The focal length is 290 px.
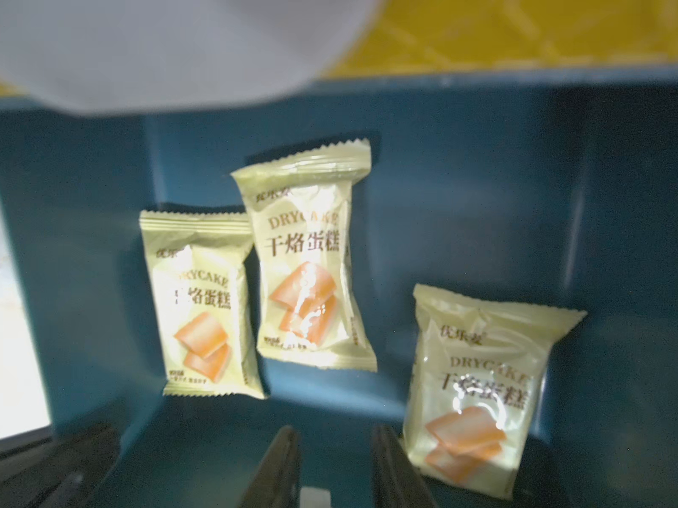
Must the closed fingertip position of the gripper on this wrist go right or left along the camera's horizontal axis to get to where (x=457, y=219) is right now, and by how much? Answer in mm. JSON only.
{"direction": "right", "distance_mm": 54}

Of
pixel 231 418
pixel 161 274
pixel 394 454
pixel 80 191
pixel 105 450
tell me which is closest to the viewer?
pixel 394 454

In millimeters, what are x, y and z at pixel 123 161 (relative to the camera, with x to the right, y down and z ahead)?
(-110, -44, 147)

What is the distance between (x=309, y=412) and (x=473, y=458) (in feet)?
0.297

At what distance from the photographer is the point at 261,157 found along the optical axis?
15.5cm

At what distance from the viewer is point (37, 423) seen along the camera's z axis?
0.767ft

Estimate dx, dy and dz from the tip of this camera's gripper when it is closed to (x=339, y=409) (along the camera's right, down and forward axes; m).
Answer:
(-0.004, 0.033, 0.074)

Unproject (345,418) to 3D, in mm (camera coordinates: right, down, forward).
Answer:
(4, 91, 167)

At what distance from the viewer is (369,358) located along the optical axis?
128mm

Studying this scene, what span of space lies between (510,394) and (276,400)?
12.8cm

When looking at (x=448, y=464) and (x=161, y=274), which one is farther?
(x=161, y=274)

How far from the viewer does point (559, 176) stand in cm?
13.2

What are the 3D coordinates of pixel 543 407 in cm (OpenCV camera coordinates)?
(11.0, 7.7, 15.1)

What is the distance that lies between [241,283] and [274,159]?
64 millimetres

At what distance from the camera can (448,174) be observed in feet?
0.459

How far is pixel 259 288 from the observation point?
0.535 ft

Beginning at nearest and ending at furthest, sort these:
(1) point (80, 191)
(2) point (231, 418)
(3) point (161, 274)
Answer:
(1) point (80, 191), (3) point (161, 274), (2) point (231, 418)

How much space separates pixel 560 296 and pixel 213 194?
186 millimetres

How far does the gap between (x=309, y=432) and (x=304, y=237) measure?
114 mm

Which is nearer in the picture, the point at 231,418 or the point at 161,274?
the point at 161,274

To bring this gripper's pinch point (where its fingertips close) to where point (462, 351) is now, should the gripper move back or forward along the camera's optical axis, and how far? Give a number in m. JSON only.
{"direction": "forward", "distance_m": 0.034}

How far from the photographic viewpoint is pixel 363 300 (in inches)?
6.11

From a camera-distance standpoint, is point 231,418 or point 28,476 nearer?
point 28,476

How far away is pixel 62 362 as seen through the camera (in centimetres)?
12.0

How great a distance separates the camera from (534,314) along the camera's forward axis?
0.402ft

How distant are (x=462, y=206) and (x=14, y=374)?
1.195 feet

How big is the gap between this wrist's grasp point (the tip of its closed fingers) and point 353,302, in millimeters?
58
